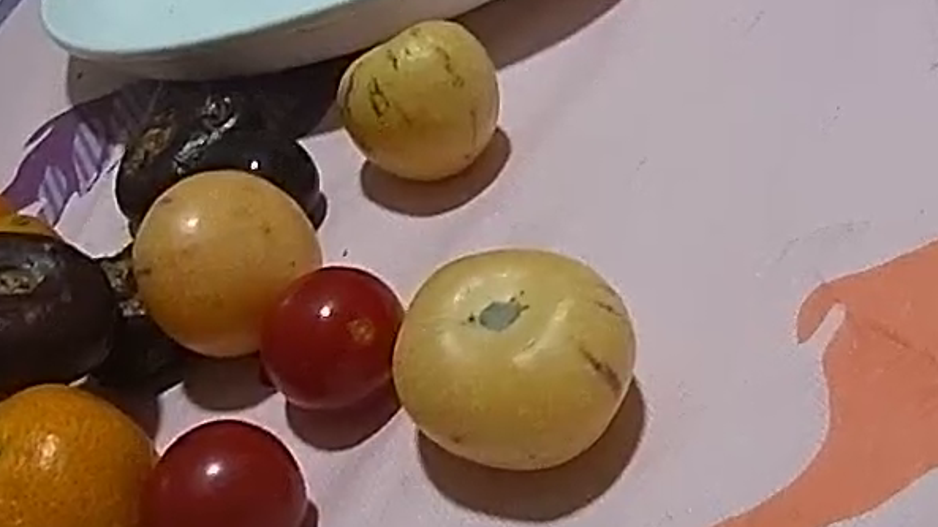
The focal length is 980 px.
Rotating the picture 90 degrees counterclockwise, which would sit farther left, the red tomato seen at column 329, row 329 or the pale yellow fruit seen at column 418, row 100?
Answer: the pale yellow fruit
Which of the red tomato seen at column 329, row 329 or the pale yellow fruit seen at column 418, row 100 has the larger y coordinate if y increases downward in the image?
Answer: the red tomato
